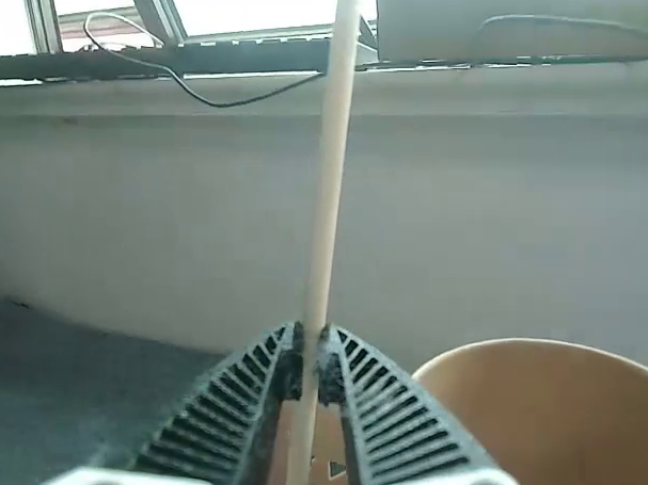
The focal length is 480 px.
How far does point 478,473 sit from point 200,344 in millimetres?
473

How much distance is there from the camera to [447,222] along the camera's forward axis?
0.368 metres

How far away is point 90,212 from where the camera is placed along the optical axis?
53.5cm

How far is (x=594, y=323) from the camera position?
13.52 inches

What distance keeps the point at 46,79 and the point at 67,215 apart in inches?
6.01

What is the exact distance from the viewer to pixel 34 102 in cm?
49.7

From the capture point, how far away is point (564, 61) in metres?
0.281

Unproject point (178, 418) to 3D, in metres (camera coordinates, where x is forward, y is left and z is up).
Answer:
(0.093, 0.028, -0.034)

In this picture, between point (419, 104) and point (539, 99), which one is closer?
point (539, 99)

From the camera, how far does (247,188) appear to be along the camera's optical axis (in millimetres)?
438

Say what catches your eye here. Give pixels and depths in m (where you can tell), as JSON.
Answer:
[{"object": "chopstick", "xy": [330, 168]}, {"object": "paper cups", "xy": [541, 413], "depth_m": 0.149}]

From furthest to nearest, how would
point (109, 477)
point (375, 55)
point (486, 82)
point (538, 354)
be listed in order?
1. point (375, 55)
2. point (486, 82)
3. point (538, 354)
4. point (109, 477)

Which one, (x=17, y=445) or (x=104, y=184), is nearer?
(x=17, y=445)

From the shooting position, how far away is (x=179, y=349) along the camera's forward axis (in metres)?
0.518

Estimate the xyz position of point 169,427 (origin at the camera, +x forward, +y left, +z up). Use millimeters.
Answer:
(90, 29, -34)

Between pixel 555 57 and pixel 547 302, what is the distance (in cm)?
17.3

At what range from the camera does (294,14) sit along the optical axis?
0.708 meters

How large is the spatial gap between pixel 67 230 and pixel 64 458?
0.276 metres
